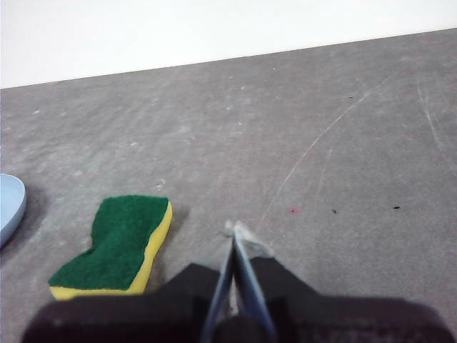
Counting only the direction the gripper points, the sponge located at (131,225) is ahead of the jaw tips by 123 millimetres.
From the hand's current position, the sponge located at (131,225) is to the left.
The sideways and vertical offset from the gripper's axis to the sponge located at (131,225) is 87 millimetres to the left and 70 millimetres down.
